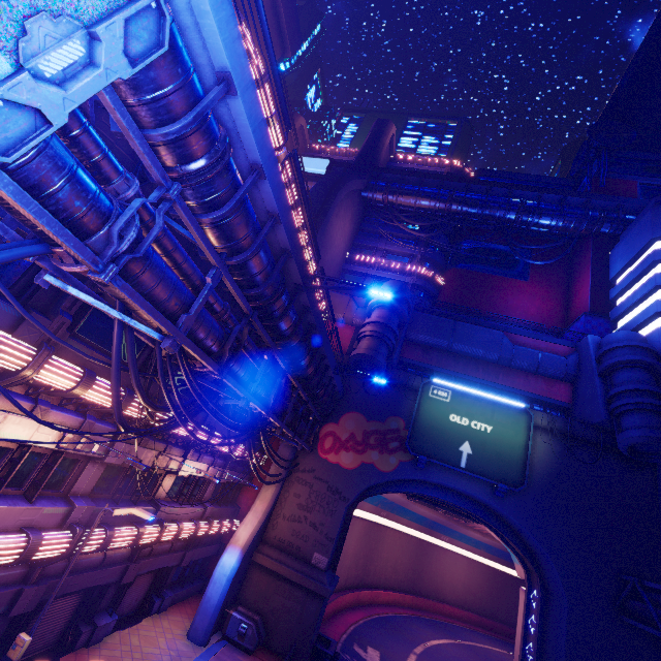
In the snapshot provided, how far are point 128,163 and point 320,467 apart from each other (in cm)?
2075

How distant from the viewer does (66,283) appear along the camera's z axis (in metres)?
7.18

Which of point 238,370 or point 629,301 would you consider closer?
point 238,370

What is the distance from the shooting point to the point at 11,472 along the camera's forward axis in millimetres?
9383

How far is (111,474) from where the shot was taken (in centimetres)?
1345

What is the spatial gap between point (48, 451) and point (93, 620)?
355 inches

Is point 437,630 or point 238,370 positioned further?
point 437,630

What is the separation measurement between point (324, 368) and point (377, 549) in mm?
29836

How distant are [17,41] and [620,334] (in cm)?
3088

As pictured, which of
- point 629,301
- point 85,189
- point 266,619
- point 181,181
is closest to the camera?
point 85,189

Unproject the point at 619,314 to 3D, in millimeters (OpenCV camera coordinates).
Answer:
(26094, -1447, 29875)

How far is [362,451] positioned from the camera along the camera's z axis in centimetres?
2367

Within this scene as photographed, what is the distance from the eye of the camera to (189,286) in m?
9.60

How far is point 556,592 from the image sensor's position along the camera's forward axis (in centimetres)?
1962

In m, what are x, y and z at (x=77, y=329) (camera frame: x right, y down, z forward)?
(-8.15, -0.02, 10.66)

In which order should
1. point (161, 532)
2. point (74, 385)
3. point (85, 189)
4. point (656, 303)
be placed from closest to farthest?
1. point (85, 189)
2. point (74, 385)
3. point (161, 532)
4. point (656, 303)

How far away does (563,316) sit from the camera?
37.7m

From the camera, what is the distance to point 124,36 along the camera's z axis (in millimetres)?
4164

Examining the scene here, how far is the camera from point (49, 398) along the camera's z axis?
32.9 feet

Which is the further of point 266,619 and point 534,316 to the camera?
point 534,316

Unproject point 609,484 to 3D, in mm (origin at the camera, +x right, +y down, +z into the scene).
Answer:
(17633, 9745, 20859)

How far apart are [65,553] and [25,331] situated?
305 inches

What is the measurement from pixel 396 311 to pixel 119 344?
811 inches
